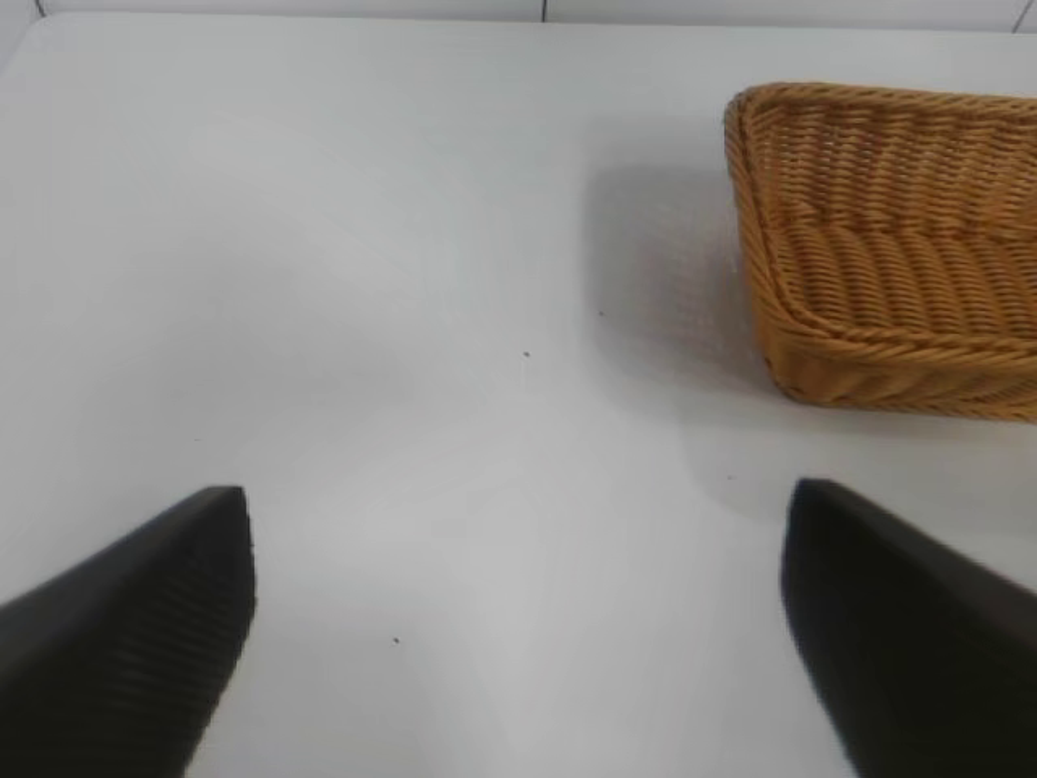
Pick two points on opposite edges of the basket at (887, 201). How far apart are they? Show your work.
True span ≈ 17.9 cm
Edges: (881, 89), (881, 409)
Apparent span = 409 − 89 = 320 px
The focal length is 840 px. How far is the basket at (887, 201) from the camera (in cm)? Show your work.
Depth = focal length × true span / apparent span = 840 × 17.9 / 320 = 47.0 cm
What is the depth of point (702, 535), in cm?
39.8
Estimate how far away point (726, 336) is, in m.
0.47
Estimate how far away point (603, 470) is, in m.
0.42
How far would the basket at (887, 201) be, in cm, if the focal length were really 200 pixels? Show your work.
Depth = focal length × true span / apparent span = 200 × 17.9 / 320 = 11.2 cm
